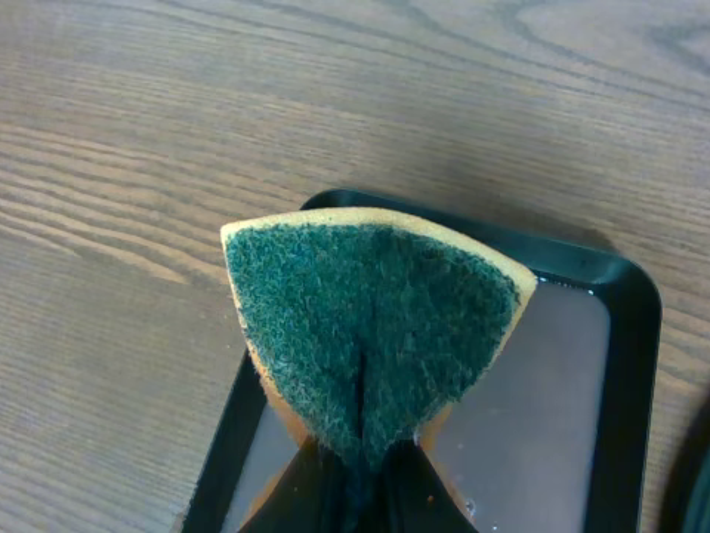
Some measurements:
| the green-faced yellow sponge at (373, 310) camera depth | 3.2 in. |
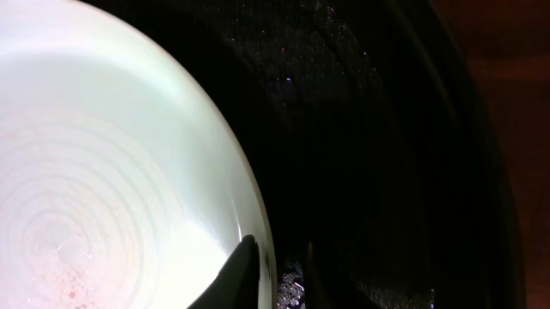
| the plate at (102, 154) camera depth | 4.4 in. |
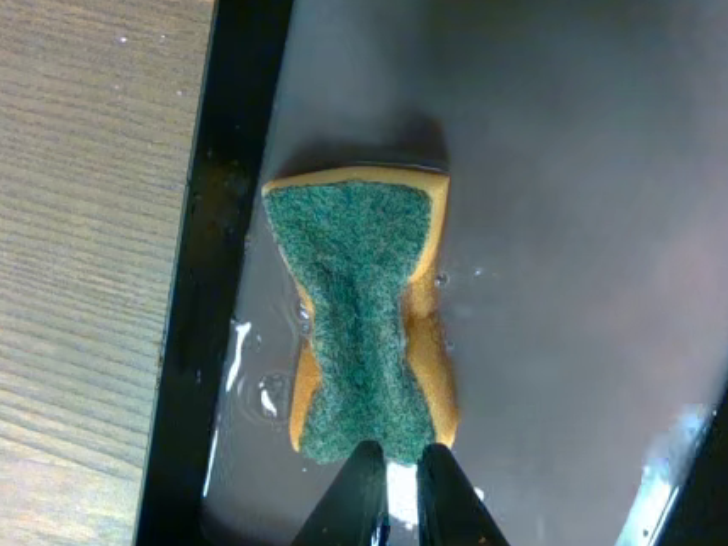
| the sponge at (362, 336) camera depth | 6.4 in. |
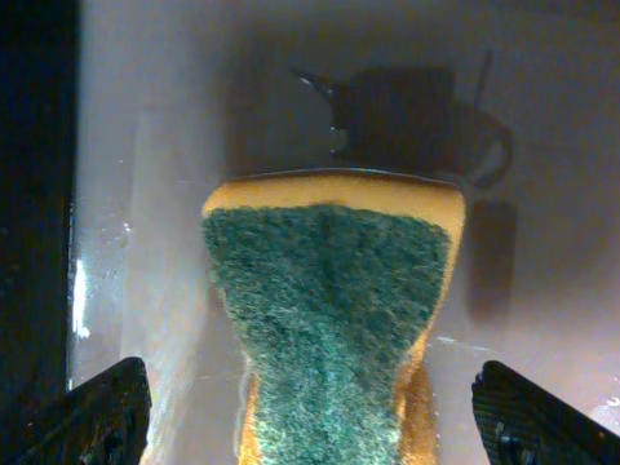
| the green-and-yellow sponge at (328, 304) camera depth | 3.3 in. |
